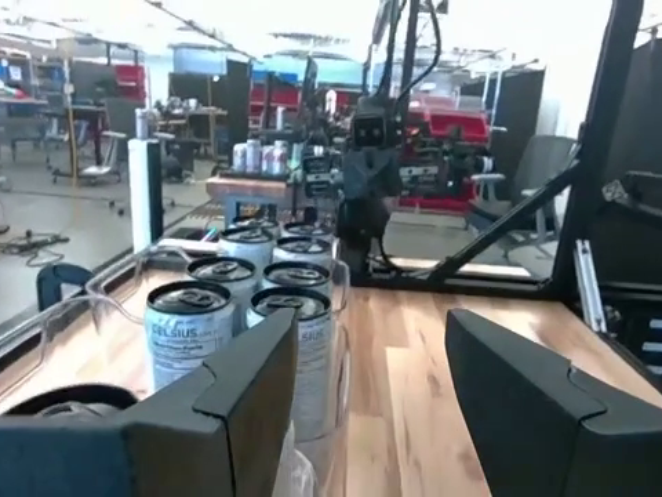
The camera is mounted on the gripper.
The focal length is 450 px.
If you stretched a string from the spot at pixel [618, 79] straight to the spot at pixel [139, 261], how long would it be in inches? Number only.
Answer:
31.5
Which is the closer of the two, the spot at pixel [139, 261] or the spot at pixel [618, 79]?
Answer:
spot at pixel [618, 79]
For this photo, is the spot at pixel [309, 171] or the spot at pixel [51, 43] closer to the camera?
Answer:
spot at pixel [309, 171]
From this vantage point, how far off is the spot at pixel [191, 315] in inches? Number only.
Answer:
10.6
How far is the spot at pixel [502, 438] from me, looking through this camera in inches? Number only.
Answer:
3.1
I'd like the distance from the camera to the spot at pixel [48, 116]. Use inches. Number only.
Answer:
183.2
